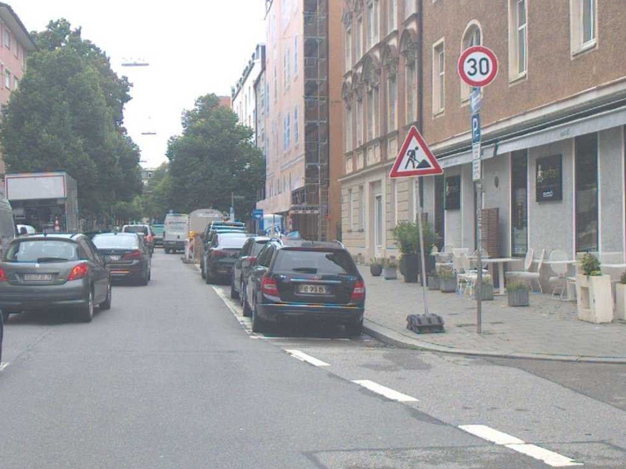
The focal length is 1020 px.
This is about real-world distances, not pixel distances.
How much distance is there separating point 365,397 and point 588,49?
41.8 feet

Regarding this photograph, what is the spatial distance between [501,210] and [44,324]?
12724 millimetres

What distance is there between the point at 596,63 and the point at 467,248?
766cm

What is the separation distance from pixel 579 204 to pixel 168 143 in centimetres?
6061

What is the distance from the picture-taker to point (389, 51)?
123 feet

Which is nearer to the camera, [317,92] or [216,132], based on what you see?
[317,92]

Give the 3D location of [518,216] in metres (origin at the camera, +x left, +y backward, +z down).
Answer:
(-4.84, -24.44, -0.40)

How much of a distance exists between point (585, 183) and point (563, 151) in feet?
3.15

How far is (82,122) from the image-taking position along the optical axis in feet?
206

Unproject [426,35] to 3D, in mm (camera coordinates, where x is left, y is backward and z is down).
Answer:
(-3595, -32734, -6047)

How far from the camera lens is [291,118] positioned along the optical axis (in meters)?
55.7

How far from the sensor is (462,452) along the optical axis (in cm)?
708

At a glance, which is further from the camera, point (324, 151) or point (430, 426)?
point (324, 151)

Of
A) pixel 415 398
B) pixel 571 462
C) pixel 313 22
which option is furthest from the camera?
pixel 313 22

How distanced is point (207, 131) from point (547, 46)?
57.1 metres

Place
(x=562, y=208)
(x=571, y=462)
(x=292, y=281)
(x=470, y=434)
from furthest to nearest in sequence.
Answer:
(x=562, y=208), (x=292, y=281), (x=470, y=434), (x=571, y=462)

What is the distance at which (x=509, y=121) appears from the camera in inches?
954

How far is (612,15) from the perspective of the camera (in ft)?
62.8

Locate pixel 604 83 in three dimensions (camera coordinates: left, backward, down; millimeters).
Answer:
(-5423, -19440, -2682)

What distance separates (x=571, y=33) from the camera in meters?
21.0

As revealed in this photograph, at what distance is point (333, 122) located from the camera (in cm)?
5124

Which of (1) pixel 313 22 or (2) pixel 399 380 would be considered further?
(1) pixel 313 22

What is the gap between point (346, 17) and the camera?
152 feet
